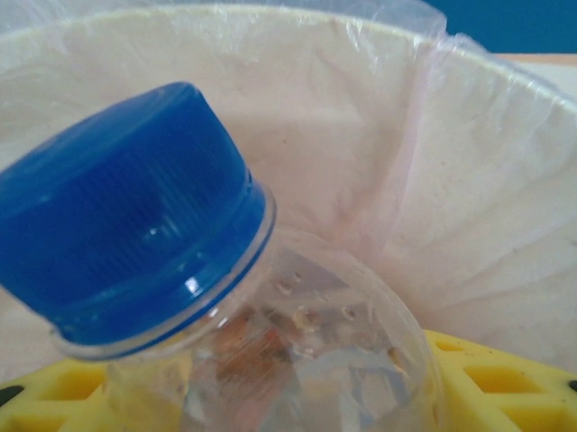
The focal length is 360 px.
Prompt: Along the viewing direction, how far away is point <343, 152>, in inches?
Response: 5.5 in

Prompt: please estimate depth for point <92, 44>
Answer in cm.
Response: 8.7 cm

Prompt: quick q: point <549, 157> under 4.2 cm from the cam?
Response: no

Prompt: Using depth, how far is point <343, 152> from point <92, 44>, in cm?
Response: 9.0 cm

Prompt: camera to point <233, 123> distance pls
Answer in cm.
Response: 13.0 cm

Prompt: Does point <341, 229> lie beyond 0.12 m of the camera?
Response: yes

